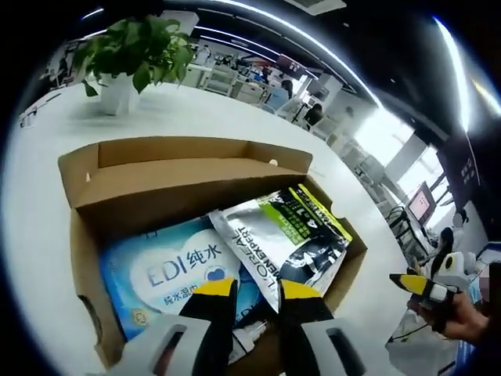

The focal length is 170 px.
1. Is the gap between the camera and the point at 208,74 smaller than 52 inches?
no
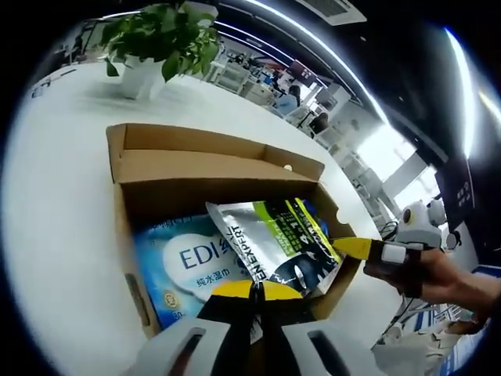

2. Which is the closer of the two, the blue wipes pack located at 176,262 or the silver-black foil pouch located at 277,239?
the blue wipes pack
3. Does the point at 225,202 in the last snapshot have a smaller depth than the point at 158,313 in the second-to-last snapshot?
no
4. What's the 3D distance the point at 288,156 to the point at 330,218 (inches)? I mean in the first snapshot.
5.3 inches
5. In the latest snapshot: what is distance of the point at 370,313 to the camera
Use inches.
10.9 inches
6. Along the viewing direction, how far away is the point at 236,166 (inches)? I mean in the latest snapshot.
8.3 inches
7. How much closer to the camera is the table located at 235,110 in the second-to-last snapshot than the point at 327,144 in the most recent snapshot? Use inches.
85.1 inches
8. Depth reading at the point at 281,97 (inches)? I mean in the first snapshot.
83.2 inches
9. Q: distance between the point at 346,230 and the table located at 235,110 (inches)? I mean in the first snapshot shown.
26.3 inches
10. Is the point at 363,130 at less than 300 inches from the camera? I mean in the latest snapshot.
yes
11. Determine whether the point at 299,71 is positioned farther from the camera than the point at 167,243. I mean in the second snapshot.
yes
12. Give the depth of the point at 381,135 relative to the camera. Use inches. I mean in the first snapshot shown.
134.0 inches
